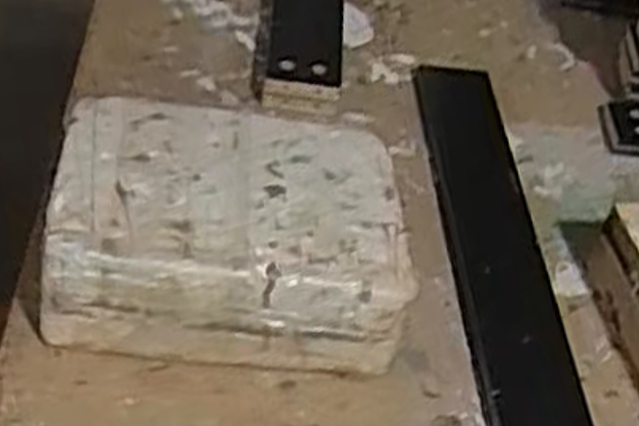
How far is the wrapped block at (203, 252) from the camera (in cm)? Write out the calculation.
Edges: (42, 235), (407, 235)
True span: about 26.2 cm
Span in pixels = 407 - 42 = 365 px
Focal length: about 1080 px
Depth = focal length * true span / span in pixels = 1080 * 26.2 / 365 = 77.5 cm
